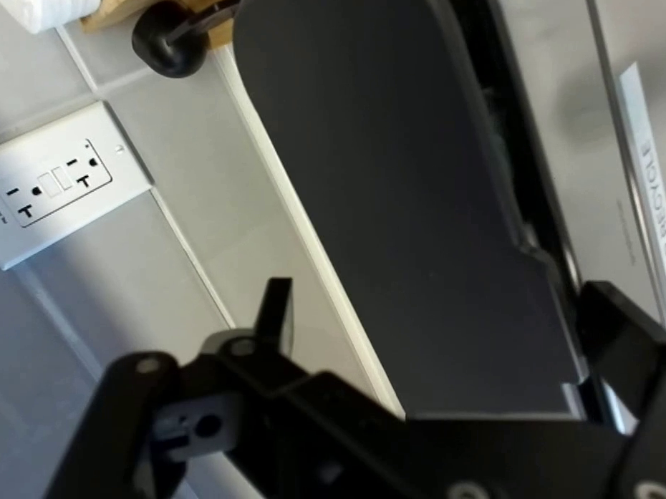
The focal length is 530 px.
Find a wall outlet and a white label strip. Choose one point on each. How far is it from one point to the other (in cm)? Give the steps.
Wall outlet: at (41, 185), depth ≈ 34.8 cm
White label strip: at (646, 161), depth ≈ 18.2 cm
Difference in the image plane ≈ 30.1 cm
Depth difference = 34.8 - 18.2 = 16.6 cm
Straight-line distance = √(difference in the image plane² + depth difference²) = √(30.1² + 16.6²) = 34.4 cm
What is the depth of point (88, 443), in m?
0.086
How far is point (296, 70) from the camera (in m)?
0.183
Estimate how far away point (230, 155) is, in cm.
43.3
